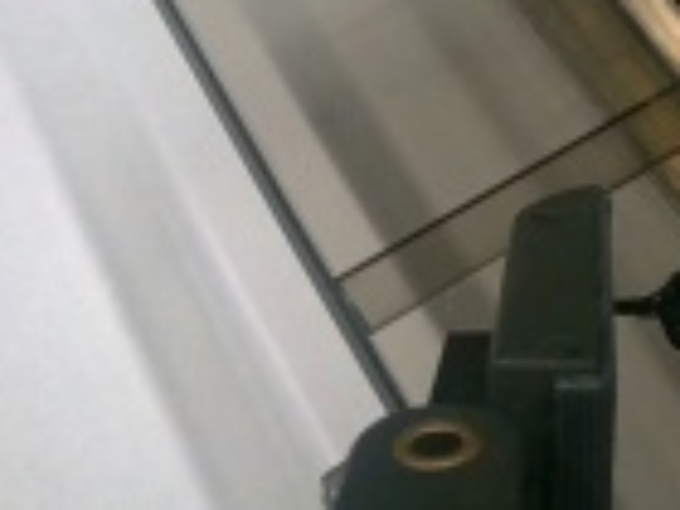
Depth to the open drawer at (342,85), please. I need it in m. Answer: I'd estimate 0.200 m.
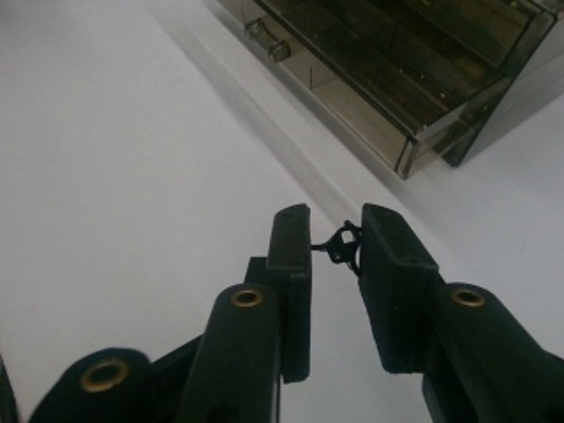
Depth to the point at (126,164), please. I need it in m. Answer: I'd estimate 0.236 m.
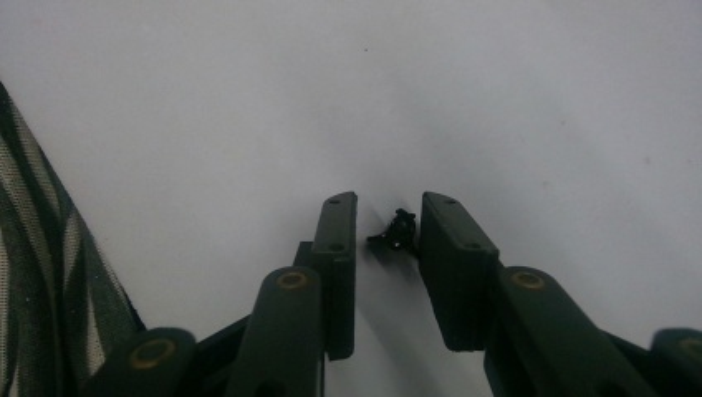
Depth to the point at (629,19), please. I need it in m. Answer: I'd estimate 0.127 m.
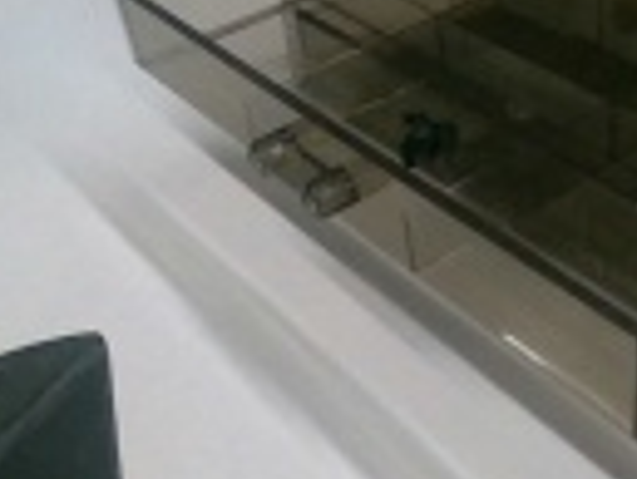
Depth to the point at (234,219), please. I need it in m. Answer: I'd estimate 0.342 m.
